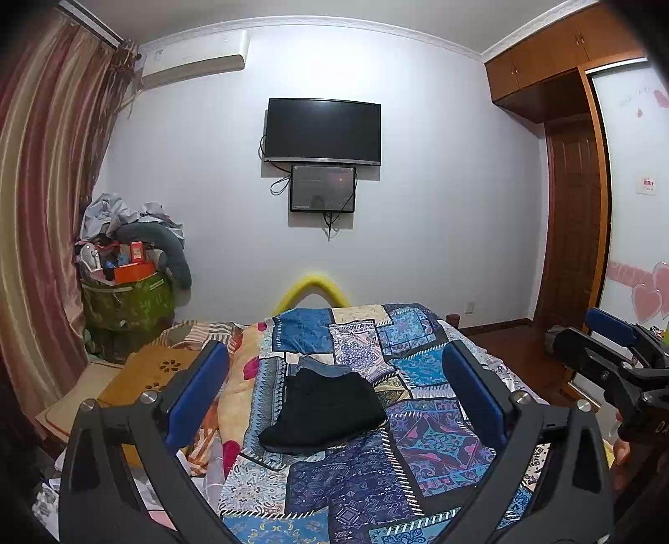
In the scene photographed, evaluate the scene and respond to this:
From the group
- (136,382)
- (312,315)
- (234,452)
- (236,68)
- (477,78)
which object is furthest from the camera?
(477,78)

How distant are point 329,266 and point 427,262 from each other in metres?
0.72

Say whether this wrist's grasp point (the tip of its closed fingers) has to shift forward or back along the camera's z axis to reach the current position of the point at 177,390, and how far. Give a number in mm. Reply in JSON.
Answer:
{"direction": "back", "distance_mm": 57}

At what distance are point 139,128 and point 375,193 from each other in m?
1.84

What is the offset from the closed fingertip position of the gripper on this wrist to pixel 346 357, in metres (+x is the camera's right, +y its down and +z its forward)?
(0.036, 0.249, 0.666)

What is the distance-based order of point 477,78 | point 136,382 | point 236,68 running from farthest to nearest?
1. point 477,78
2. point 236,68
3. point 136,382

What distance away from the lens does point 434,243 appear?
1768 millimetres

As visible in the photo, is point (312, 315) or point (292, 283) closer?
point (312, 315)

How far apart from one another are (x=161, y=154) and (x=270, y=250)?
107.6 cm

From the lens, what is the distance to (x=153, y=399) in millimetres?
64

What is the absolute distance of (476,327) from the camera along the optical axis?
6.557 feet

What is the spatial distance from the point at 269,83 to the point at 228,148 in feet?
1.78

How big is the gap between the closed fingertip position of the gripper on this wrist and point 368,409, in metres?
0.44

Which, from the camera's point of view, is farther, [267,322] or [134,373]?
[267,322]

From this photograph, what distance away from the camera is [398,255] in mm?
1748

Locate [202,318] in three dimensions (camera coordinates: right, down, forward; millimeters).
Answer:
(-952, 351, 1644)

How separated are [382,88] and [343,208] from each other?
95.0cm

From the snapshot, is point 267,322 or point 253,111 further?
point 253,111

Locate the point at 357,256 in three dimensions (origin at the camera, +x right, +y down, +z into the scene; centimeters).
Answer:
(14.3, -8.7, 171.0)

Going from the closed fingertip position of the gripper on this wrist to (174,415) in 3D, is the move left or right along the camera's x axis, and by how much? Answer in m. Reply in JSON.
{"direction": "left", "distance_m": 0.053}

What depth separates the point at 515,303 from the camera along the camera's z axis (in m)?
2.03

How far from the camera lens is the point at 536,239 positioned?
6.297ft

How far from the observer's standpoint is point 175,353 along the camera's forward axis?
74.4 cm

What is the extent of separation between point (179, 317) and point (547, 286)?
124.47 inches

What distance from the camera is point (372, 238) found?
5.564 ft

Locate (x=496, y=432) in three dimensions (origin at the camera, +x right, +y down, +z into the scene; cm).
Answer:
(6.6, 6.7, 7.4)

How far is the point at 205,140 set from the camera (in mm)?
1393
